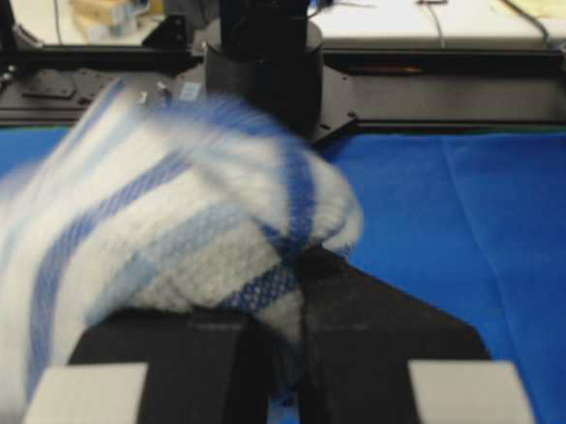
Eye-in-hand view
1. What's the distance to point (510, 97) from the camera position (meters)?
The estimated depth of point (510, 97) from the camera is 0.754 meters.
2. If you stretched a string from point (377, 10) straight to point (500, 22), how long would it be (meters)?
Straight-line distance, point (377, 10) to point (500, 22): 0.197 meters.
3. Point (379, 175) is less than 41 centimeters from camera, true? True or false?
false
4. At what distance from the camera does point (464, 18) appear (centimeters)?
Measured from the camera, point (464, 18) is 102.1 centimeters away.
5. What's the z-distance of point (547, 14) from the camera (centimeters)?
Point (547, 14) lies at roughly 103.0 centimeters from the camera.
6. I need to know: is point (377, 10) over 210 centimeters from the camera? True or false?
false
